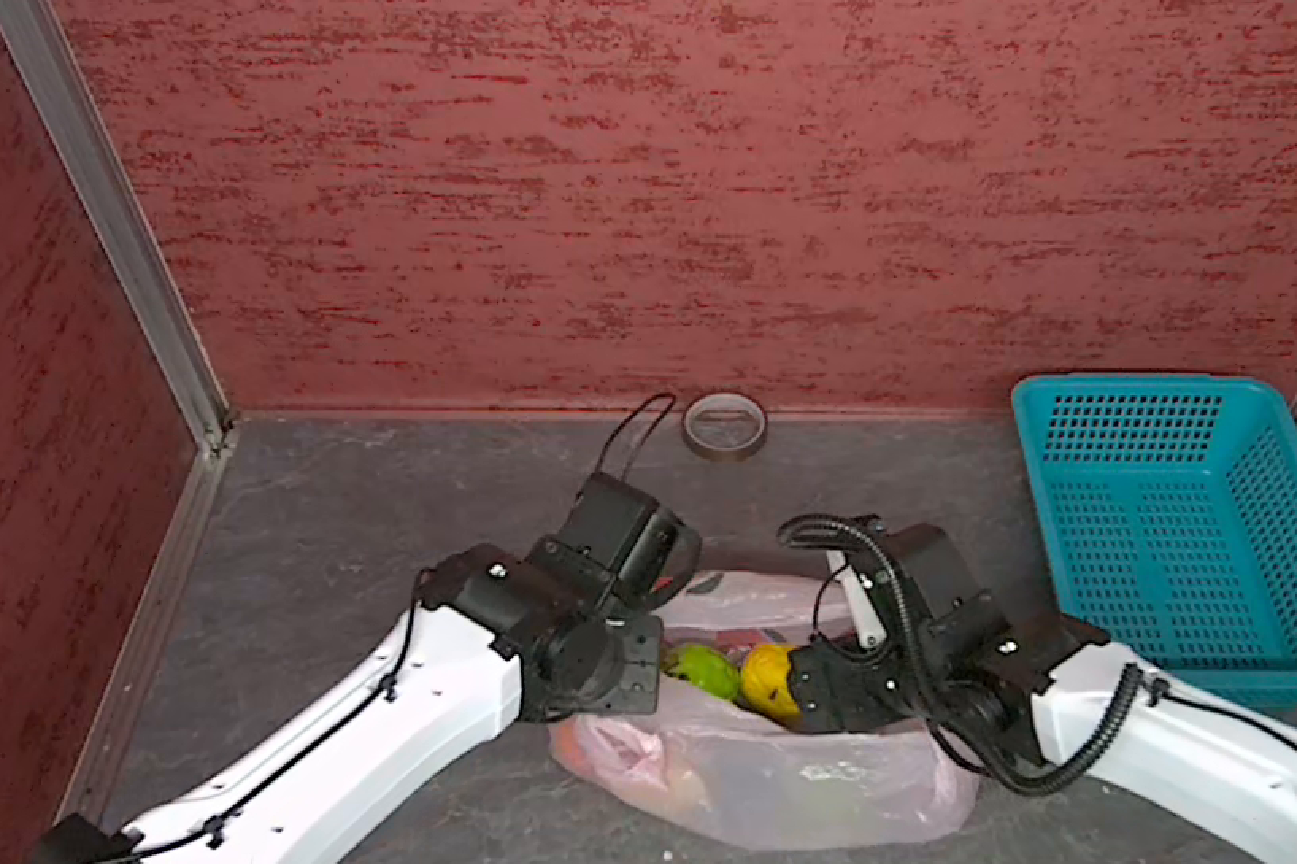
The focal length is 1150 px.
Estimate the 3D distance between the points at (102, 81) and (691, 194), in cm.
51.2
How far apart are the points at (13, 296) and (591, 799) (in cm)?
62.1
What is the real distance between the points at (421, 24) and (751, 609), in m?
0.546
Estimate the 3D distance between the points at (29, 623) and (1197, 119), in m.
1.080
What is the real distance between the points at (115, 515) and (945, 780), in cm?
81.1
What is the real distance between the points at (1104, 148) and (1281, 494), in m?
0.365
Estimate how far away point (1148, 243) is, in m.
1.105
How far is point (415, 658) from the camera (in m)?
0.543
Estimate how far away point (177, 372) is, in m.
1.200
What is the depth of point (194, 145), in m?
1.022
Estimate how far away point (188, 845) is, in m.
0.452
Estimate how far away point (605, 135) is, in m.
1.005
